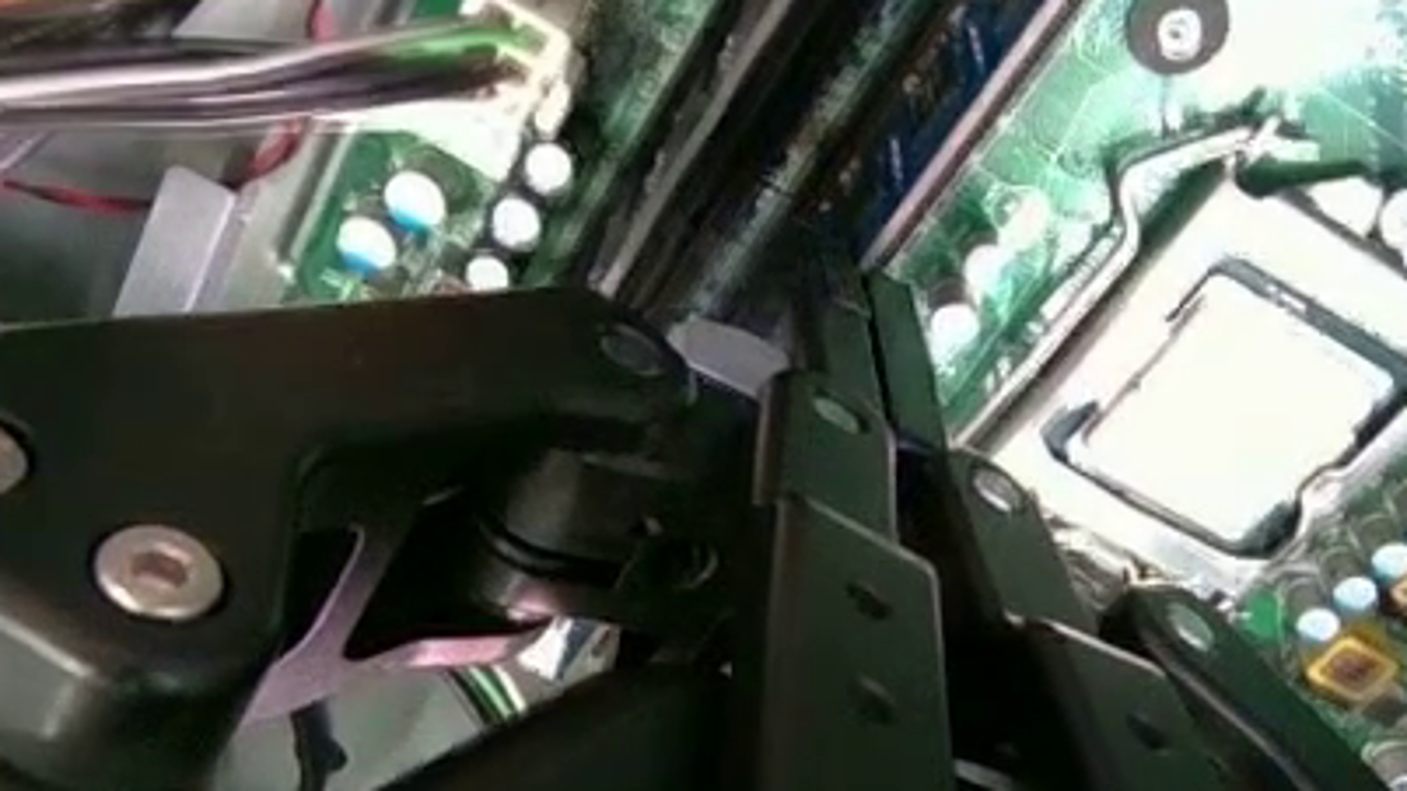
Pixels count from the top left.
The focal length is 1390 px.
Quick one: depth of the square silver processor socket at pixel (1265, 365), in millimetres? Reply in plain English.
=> The distance from the camera to the square silver processor socket at pixel (1265, 365) is 183 mm.
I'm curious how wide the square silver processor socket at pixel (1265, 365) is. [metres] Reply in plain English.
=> Measured across, the square silver processor socket at pixel (1265, 365) comes to 0.055 m.
